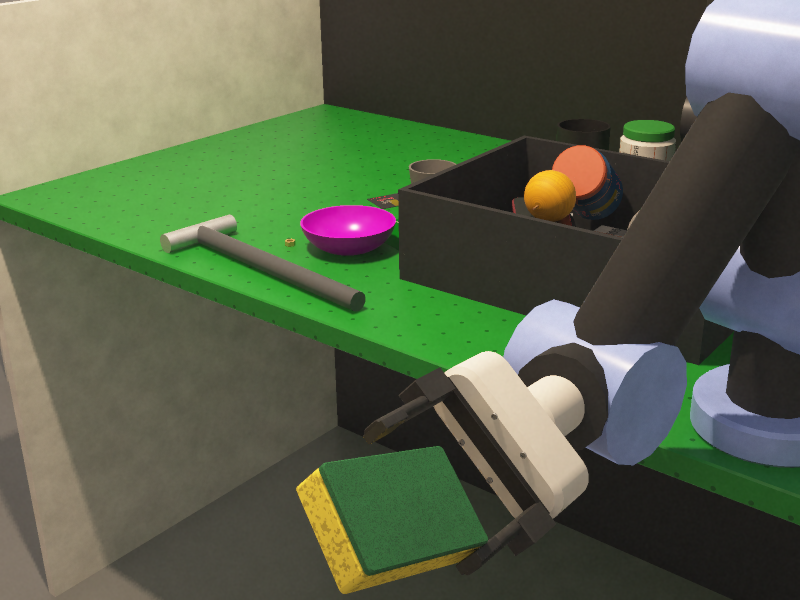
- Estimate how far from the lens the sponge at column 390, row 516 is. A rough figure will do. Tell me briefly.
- Close to 62 cm.
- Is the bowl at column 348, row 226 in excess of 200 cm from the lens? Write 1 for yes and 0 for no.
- 0
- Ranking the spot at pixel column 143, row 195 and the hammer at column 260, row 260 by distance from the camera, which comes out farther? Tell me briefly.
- Probably the spot at pixel column 143, row 195.
